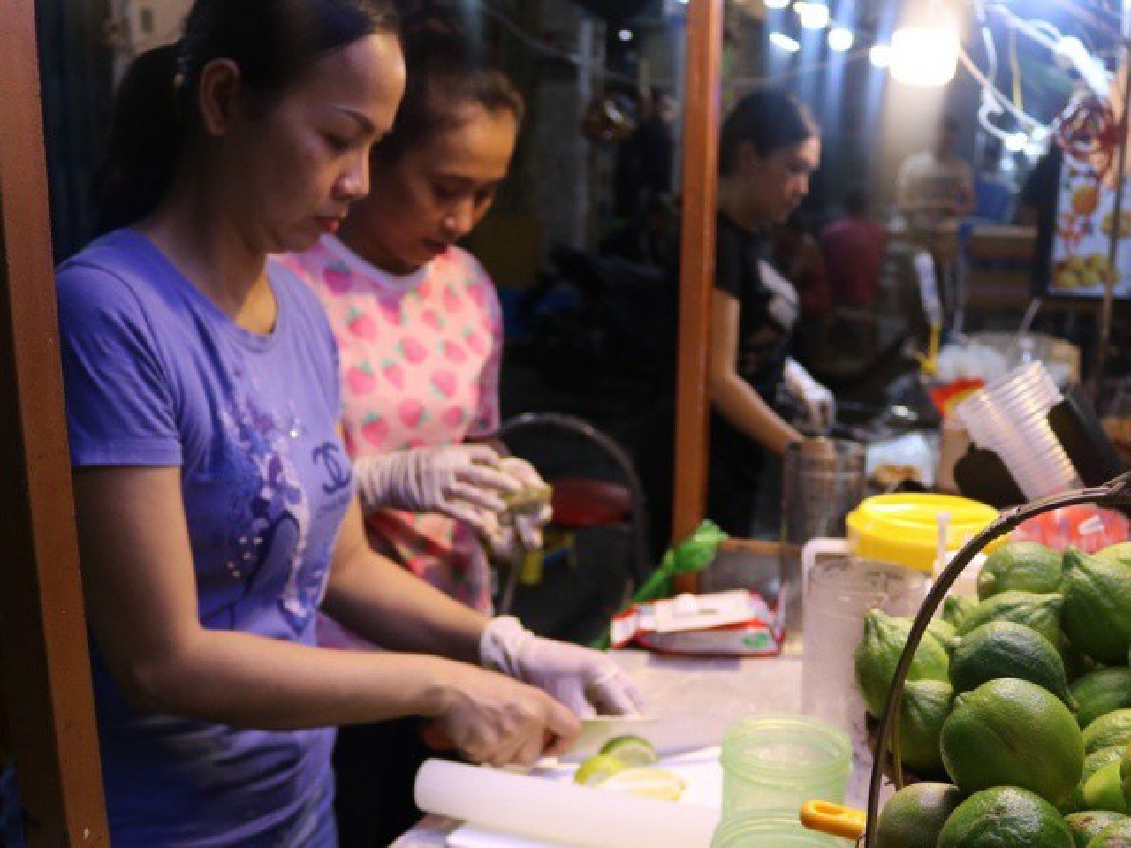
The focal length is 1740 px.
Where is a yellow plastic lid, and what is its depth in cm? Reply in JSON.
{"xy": [914, 527], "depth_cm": 139.1}
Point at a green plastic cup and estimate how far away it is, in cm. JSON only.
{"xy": [783, 764], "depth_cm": 109.7}
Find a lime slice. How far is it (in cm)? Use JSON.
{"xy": [647, 783], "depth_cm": 123.7}
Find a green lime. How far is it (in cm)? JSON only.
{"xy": [1013, 741], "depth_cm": 88.2}
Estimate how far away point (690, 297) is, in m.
1.771
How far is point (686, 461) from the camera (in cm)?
179.7
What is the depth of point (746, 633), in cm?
153.2
